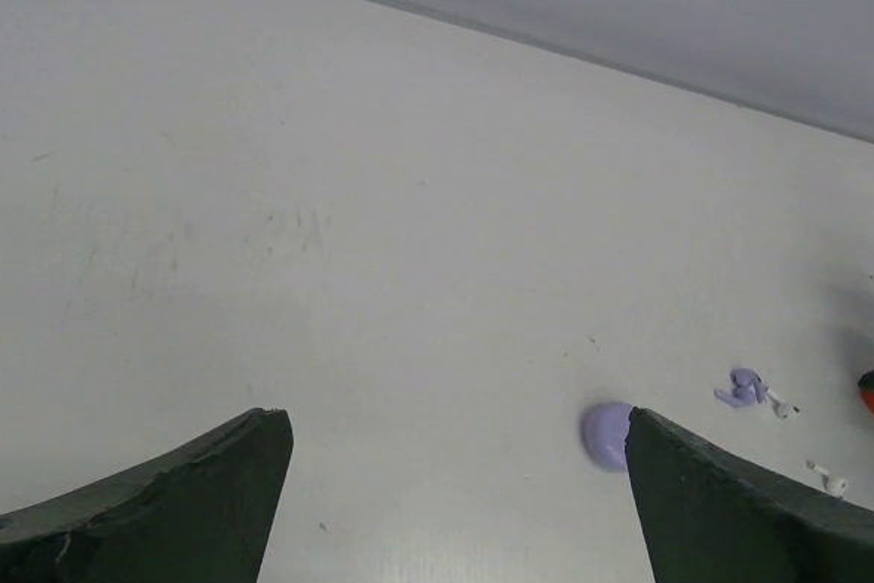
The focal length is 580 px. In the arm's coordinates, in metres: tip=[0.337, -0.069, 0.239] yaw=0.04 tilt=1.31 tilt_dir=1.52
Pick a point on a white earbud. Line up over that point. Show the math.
White earbud: at (784, 410)
Where the gripper would land: (332, 522)
Offset right in the picture ≈ 0.357 m
Offset up in the picture ≈ 0.107 m
Picture right, in the arm's axes = (cos(yaw), sin(yaw)) = (cos(0.04), sin(0.04)) = (0.999, 0.040)
Picture up, in the arm's axes = (-sin(yaw), cos(yaw)) = (-0.040, 0.999)
Move = offset right × picture right + offset up × picture up = 0.357 × (0.999, 0.040) + 0.107 × (-0.040, 0.999) = (0.352, 0.121) m
Goal = tip + move = (0.337, -0.069) + (0.352, 0.121) = (0.689, 0.052) m
Distance to move = √(0.352² + 0.121²) = 0.372 m
Lined up to begin with (within 0.02 m)? 0.372 ≥ 0.02, so no
